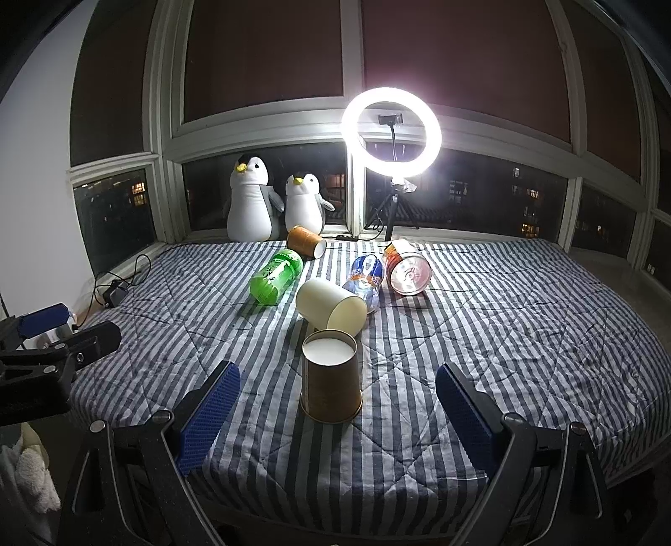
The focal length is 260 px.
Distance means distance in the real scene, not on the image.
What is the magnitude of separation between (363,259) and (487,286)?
11.19 inches

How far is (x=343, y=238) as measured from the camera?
80.3 centimetres

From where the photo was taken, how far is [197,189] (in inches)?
33.16

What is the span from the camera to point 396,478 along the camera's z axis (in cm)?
19.8

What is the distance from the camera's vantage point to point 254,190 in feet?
2.328

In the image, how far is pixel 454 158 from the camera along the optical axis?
0.718 metres

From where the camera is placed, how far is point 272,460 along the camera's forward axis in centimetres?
21.5

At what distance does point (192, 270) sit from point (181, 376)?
1.286ft

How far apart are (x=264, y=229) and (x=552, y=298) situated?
80.5cm

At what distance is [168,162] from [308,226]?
618mm

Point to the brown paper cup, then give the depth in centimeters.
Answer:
(332, 378), 22.9 centimeters

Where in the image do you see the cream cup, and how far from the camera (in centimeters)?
(331,309), 34.1 centimeters

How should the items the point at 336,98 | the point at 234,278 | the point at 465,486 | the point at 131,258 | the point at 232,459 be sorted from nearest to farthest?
the point at 465,486
the point at 232,459
the point at 234,278
the point at 336,98
the point at 131,258

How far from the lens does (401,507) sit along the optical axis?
0.577ft

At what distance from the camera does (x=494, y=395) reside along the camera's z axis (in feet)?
0.872

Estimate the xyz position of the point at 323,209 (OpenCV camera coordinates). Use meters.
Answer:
(-0.042, -0.254, 0.780)

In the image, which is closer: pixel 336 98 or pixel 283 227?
pixel 336 98

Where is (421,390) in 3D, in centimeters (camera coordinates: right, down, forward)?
(10.3, 12.1, 28.9)

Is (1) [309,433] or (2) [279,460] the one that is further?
(1) [309,433]
